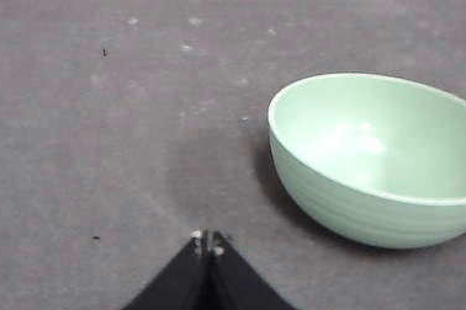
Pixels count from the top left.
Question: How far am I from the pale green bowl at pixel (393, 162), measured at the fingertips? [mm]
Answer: 261 mm

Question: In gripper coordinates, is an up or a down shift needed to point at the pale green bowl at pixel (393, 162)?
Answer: down

